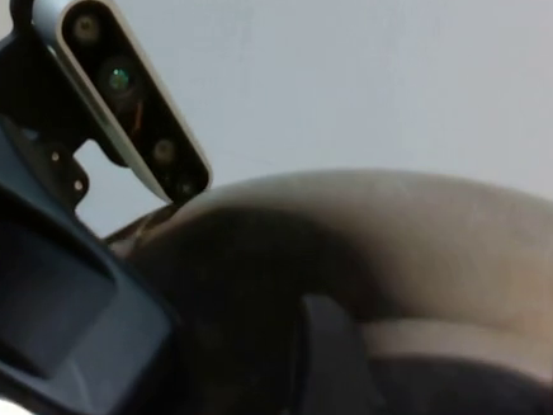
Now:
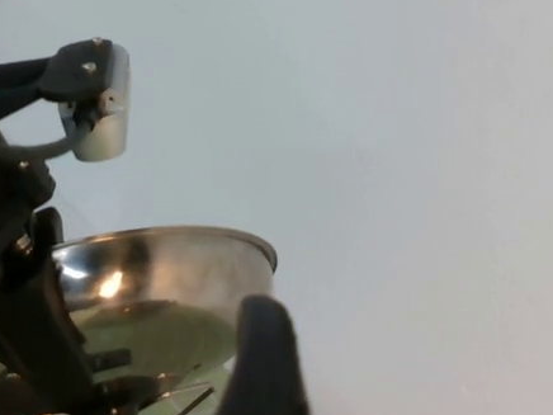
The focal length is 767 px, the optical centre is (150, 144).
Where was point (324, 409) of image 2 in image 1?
out of view
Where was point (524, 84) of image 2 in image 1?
out of view
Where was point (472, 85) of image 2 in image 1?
out of view
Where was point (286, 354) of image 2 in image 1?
on the gripper
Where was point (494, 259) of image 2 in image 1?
out of view
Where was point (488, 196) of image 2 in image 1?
out of view
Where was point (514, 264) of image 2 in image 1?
out of view
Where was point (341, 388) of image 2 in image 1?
out of view
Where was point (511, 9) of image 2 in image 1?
out of view
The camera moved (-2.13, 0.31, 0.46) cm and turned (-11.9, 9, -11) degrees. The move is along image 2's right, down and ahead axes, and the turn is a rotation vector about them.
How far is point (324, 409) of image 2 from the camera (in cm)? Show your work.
Same point in image 1: out of view, so can't triangulate
Depth by eye ≈ 59.5 cm
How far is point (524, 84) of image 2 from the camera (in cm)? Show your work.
Same point in image 1: out of view, so can't triangulate
Depth by eye ≈ 44.9 cm
